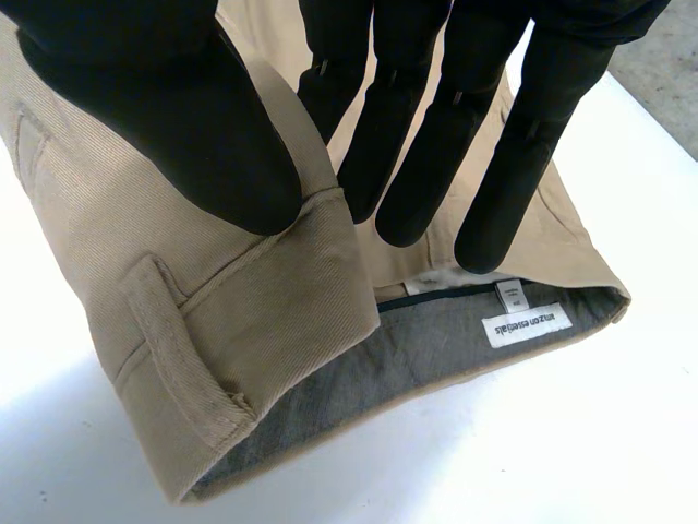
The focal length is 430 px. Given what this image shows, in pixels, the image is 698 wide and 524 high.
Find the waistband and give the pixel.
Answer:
(250, 317)

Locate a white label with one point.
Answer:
(527, 323)

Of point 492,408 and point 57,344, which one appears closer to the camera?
point 57,344

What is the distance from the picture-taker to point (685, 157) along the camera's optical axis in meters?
0.548

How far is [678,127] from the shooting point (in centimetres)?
56.4

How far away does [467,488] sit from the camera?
194 mm

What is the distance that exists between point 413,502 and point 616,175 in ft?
1.362

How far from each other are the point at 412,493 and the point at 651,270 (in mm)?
318

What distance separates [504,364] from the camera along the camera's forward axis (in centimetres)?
23.5

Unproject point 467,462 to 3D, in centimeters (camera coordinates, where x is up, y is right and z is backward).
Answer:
(-9.6, 5.7, -20.0)

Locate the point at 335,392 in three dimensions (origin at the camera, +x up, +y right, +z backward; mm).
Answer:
(-59, -4, -189)

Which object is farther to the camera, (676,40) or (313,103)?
(676,40)

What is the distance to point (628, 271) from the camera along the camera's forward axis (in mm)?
360

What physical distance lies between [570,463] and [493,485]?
5.6 centimetres

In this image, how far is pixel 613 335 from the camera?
294mm

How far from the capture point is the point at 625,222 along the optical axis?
1.321 feet

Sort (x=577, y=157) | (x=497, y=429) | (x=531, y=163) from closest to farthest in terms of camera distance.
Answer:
1. (x=531, y=163)
2. (x=497, y=429)
3. (x=577, y=157)

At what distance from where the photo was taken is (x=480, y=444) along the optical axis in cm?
20.8

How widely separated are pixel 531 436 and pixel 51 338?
225 mm
